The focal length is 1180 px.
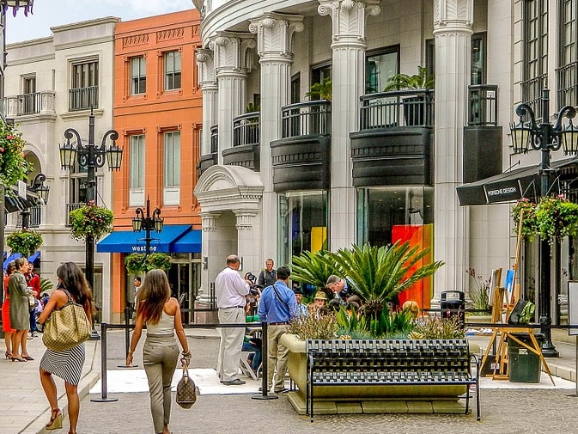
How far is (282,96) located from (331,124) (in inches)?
101

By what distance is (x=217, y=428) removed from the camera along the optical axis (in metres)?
12.6

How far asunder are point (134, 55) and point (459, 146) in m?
20.7

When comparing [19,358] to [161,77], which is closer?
[19,358]

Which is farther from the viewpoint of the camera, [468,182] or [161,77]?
[161,77]

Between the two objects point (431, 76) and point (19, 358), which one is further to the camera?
point (431, 76)

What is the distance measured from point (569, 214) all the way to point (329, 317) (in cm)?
725

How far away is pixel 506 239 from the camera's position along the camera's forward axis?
27236mm

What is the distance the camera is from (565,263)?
79.9 feet

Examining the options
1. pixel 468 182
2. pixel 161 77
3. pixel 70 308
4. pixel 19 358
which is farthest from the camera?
pixel 161 77

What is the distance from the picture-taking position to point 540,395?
15420 millimetres

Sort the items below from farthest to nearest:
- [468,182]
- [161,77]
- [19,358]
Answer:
[161,77] > [468,182] > [19,358]

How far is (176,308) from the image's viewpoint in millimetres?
11872

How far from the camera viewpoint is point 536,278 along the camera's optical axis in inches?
1028

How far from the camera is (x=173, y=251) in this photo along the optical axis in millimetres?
42643

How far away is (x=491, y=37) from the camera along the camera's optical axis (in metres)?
28.0

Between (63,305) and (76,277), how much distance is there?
1.06 ft

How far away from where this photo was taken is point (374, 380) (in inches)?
518

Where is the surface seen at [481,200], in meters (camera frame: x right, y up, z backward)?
(4.08, 0.35, -24.99)

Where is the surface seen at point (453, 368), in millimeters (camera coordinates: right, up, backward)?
(1852, -1698, -13253)

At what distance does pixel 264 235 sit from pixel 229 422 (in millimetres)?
19455

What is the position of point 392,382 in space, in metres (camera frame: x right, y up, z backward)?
(1.15, -1.85, -13.15)

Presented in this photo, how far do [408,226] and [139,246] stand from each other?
16641 millimetres
